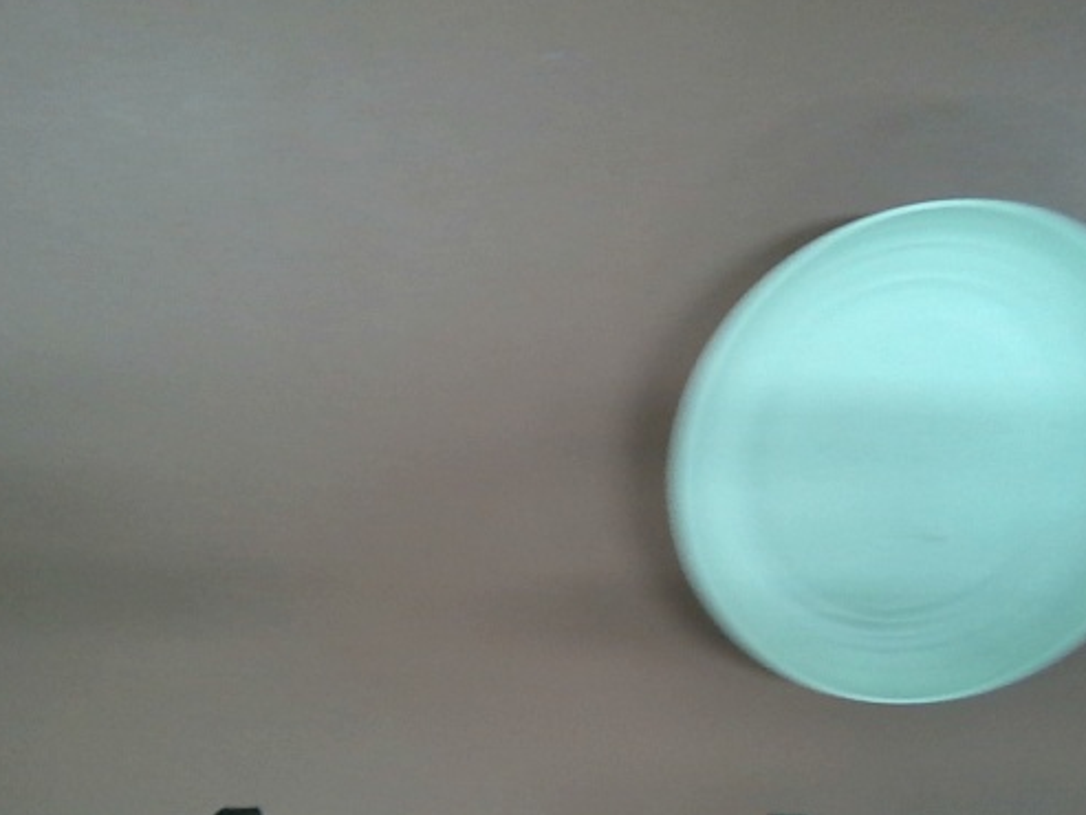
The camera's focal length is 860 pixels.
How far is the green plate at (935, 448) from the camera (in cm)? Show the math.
Real span ≈ 22.5 cm
Edge pixels: (934, 201), (934, 701)
Span in the image = 701 − 201 = 500 px
Distance = focal length × real span ÷ span in the image = 860 × 22.5 ÷ 500 = 38.7 cm
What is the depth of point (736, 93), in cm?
35.1
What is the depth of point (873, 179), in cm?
36.0
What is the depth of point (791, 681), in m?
0.423
